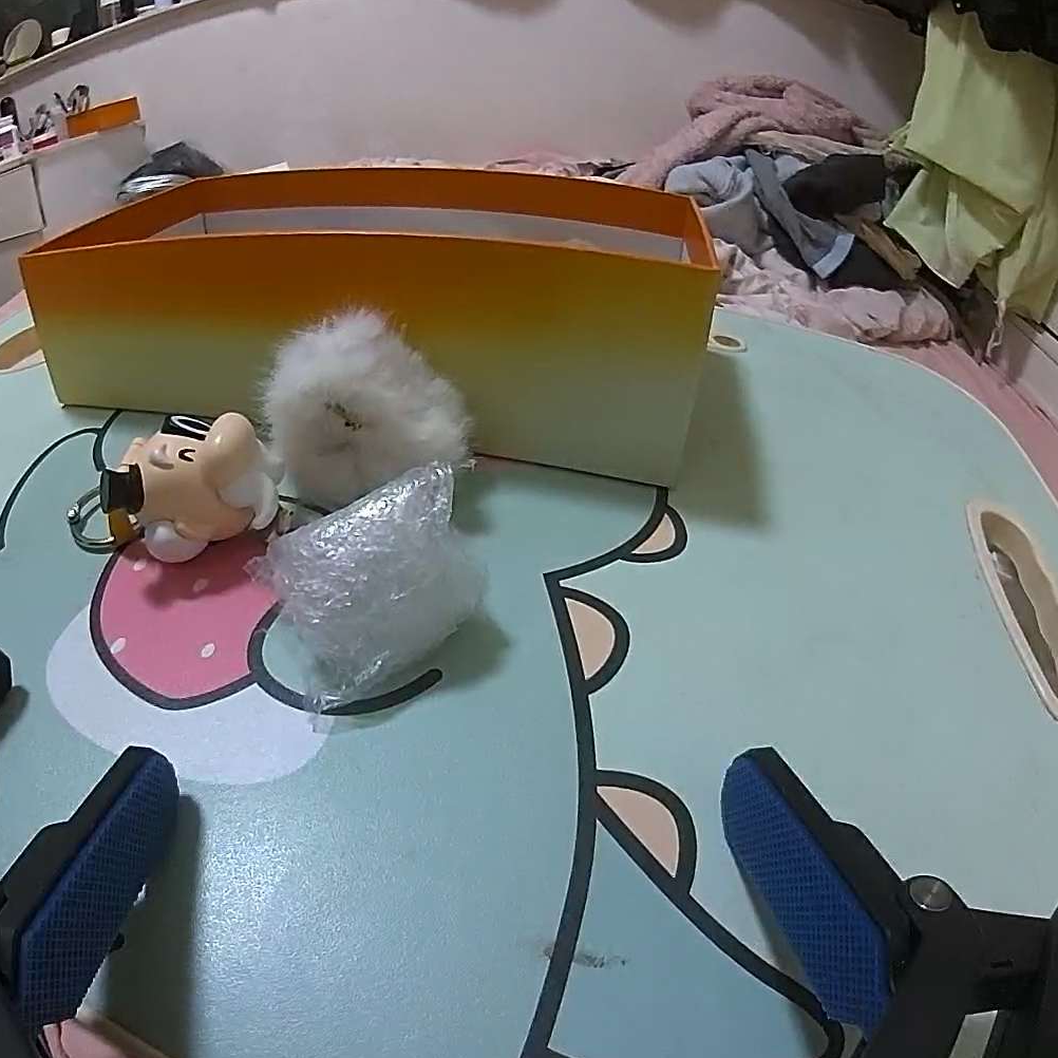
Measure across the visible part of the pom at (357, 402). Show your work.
True span ≈ 4.7 cm
Edge pixels: (268, 435), (437, 374)
Apparent span = √((437 − 268)² + (435 − 374)²) = 180 px
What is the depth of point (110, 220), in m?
0.227
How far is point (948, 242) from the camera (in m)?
0.657
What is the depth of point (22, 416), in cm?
23.2
